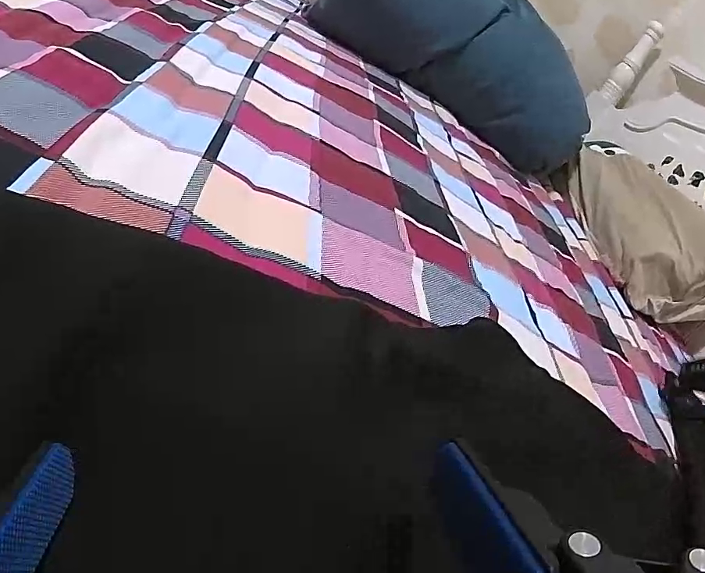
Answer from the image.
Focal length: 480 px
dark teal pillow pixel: (453, 40)
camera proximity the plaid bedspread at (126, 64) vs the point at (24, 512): the point at (24, 512)
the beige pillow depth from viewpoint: 66.5 cm
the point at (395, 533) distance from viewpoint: 13.6 cm
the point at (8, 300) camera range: 10.6 cm
